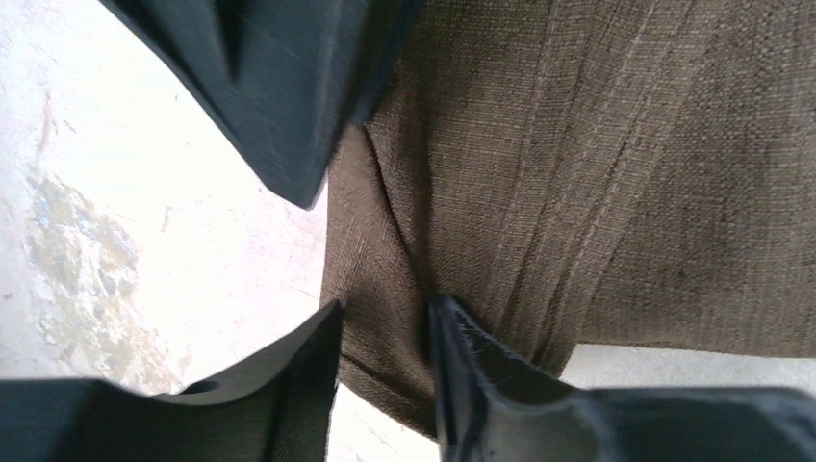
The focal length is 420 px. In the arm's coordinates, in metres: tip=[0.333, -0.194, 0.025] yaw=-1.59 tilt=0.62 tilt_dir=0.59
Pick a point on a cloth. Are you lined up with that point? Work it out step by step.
Cloth: pixel (573, 175)
Spot straight below the gripper: (392, 304)
Offset right in the picture ≈ 0.054 m
Offset up in the picture ≈ 0.051 m
Picture right, in the arm's axes = (cos(yaw), sin(yaw)) = (cos(-1.59), sin(-1.59)) = (-0.019, -1.000)
Picture up, in the arm's axes = (-sin(yaw), cos(yaw)) = (1.000, -0.019)
Move = offset right * picture right + offset up * picture up = 0.054 * (-0.019, -1.000) + 0.051 * (1.000, -0.019) = (0.050, -0.055) m
New position = tip + move = (0.333, -0.194) + (0.050, -0.055) = (0.383, -0.249) m
Length of the move = sqrt(0.050^2 + (-0.055)^2) = 0.074 m
Lined up (within 0.02 m)? 0.074 >= 0.02, so no
